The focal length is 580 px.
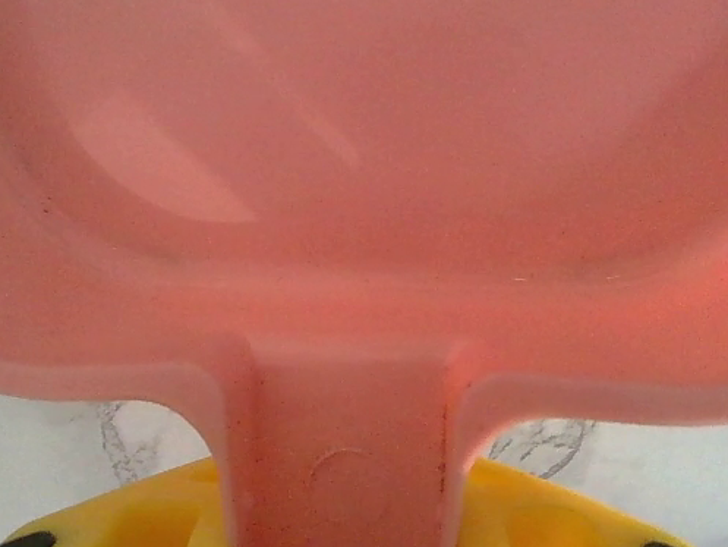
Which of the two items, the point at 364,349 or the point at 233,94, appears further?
the point at 233,94

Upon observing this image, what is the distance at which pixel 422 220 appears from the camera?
90mm

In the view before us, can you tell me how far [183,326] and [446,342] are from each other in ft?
0.109

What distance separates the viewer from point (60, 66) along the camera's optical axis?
8.6 centimetres

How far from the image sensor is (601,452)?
0.126m

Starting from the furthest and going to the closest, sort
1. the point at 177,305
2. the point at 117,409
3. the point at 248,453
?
the point at 117,409 → the point at 177,305 → the point at 248,453

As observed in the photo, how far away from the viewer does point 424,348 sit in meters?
0.062

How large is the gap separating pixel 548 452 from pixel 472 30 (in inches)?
3.53

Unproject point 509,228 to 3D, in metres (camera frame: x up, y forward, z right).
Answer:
(0.007, 0.089, 0.022)

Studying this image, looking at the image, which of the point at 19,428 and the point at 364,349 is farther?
the point at 19,428

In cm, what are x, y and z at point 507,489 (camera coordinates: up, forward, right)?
(-2.8, 7.3, 1.8)

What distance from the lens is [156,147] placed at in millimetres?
89

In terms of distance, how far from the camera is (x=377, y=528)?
0.060 metres

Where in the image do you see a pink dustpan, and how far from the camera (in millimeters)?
(346, 170), 89 millimeters

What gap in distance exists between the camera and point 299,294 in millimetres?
84

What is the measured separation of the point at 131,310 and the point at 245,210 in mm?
24

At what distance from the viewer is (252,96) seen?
0.283 ft

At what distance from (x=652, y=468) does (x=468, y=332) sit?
8.5 cm
